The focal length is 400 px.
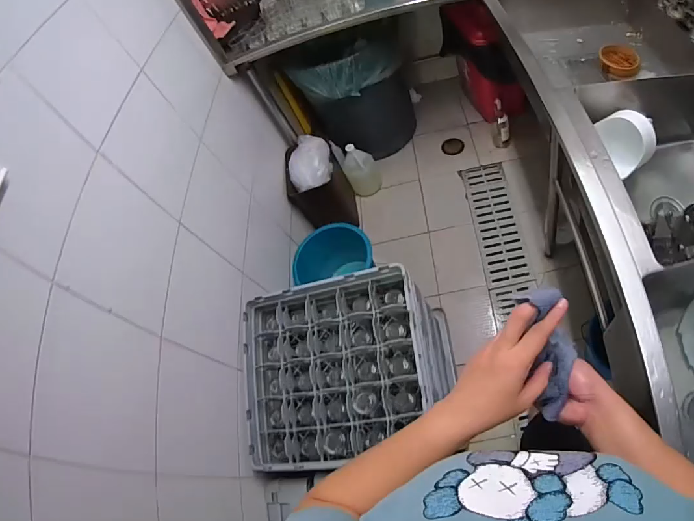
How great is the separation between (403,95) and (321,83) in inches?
19.84

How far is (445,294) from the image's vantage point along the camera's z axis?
1.587 m

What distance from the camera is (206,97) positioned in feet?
3.843

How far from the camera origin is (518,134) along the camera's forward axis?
176.1cm

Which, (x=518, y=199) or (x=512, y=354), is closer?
(x=512, y=354)

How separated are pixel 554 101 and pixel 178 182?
0.945 metres

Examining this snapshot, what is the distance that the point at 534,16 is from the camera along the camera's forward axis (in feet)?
3.974

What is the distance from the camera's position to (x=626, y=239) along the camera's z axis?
56.5 centimetres

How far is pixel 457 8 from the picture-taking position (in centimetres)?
141.7

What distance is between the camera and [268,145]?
1550mm

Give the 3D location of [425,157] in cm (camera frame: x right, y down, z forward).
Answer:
(38.6, -51.4, 193.2)

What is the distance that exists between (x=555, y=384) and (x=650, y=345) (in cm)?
22.1

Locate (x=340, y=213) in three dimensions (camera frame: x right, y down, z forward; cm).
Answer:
(-3.3, -20.9, 179.8)

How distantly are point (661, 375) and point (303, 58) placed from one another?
1879 millimetres

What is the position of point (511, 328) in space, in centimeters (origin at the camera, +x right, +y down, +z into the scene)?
(17.0, 7.1, 38.8)

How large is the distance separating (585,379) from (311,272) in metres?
1.248

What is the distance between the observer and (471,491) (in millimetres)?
273

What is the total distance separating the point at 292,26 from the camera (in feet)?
4.226

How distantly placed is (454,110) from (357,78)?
2.306ft
